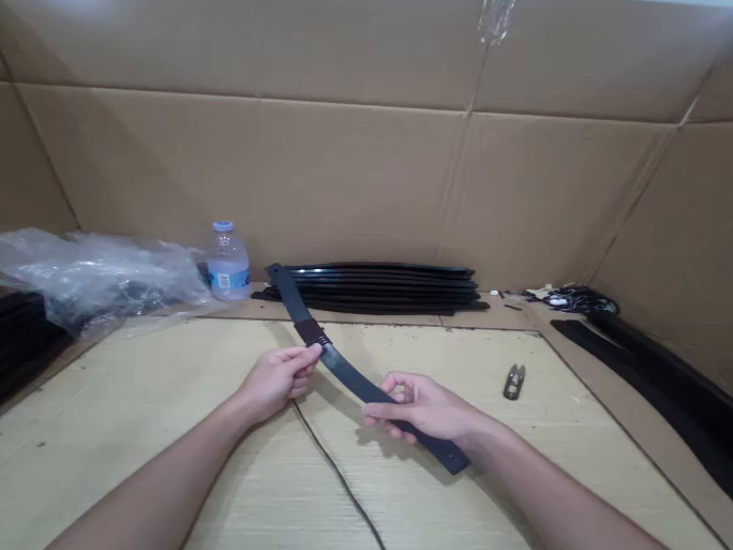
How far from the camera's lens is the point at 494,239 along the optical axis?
0.714 meters

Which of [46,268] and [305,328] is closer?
[305,328]

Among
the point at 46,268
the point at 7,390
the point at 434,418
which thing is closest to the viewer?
the point at 434,418

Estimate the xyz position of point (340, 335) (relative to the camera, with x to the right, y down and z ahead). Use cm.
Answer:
(-4.5, 13.8, 57.4)

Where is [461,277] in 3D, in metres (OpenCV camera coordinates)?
(0.195, 0.007, 0.699)

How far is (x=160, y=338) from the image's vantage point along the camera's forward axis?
20.72 inches

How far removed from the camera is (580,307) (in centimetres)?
69.3

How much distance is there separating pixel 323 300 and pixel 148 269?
0.950 feet

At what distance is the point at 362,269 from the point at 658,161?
1.904 ft

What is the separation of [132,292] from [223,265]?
157 millimetres

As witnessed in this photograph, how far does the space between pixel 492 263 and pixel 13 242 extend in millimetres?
857

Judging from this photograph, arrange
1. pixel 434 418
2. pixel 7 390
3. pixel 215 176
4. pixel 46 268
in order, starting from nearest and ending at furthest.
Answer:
pixel 434 418 < pixel 7 390 < pixel 46 268 < pixel 215 176

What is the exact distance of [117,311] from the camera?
1.873 feet

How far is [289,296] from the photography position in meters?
0.453

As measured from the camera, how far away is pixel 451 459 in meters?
0.313

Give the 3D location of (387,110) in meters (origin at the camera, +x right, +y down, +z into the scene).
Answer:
(0.034, -0.351, 0.564)

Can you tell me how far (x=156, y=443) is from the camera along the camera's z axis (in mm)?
350

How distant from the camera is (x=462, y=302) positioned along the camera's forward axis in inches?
27.11

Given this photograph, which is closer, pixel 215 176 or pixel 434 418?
pixel 434 418

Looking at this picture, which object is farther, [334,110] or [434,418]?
[334,110]

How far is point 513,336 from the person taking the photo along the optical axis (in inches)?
23.43

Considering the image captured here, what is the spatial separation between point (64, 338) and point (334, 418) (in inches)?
17.18

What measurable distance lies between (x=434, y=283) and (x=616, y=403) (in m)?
0.371
